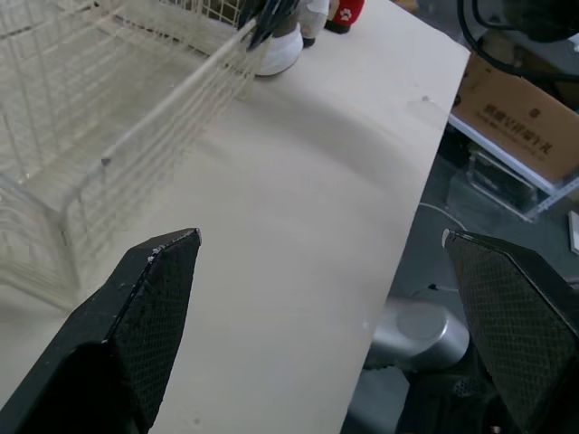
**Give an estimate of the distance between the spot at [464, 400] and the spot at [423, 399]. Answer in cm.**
4.9 centimetres

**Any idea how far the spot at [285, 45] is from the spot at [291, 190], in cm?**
17.1 centimetres

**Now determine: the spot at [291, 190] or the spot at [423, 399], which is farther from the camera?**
the spot at [423, 399]

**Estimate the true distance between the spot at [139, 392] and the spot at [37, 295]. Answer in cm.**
17.8 centimetres

